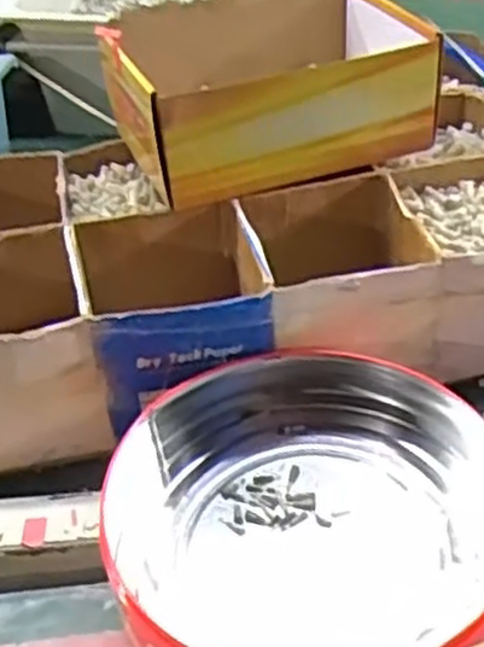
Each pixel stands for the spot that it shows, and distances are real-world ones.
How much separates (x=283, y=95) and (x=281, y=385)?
21.3cm

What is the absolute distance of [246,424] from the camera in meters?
0.64

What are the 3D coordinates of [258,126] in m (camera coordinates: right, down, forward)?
(0.013, -0.147, 0.669)

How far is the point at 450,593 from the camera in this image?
524 mm

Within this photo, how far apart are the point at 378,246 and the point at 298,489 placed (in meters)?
0.24

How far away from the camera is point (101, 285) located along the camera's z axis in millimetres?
715

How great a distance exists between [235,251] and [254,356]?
0.390 feet

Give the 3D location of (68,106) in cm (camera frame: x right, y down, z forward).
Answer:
(-20.0, -25.0, 104.7)

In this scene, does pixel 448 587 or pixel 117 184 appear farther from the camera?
pixel 117 184

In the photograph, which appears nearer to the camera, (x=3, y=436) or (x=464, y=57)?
(x=3, y=436)

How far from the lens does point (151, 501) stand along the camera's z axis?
1.937 feet

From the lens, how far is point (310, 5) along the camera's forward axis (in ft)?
2.56

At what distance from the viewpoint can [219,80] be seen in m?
0.83

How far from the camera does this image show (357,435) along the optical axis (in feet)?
2.04

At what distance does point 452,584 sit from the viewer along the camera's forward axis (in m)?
0.53

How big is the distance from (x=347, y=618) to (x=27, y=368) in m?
0.26

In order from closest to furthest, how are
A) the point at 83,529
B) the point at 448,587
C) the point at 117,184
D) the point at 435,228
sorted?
the point at 448,587, the point at 83,529, the point at 435,228, the point at 117,184

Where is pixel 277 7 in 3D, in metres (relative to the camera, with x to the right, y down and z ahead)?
(0.031, -0.273, 0.782)

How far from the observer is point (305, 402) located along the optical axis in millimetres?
651

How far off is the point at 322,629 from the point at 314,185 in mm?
344

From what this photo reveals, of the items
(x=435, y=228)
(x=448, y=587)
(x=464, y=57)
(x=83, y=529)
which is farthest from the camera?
(x=464, y=57)

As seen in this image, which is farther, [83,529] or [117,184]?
[117,184]

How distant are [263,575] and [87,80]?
26.83 inches
